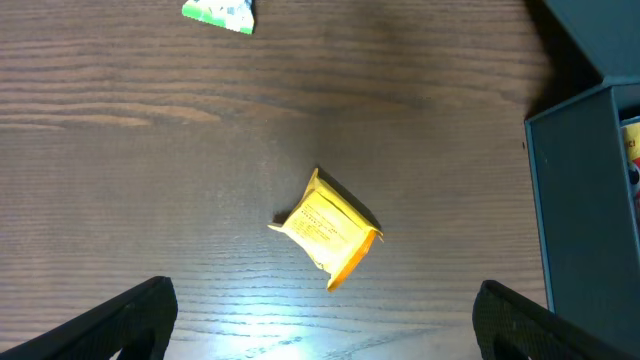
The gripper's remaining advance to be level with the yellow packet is 13.0 cm.
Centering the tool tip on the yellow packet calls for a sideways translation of 0.4 cm right.
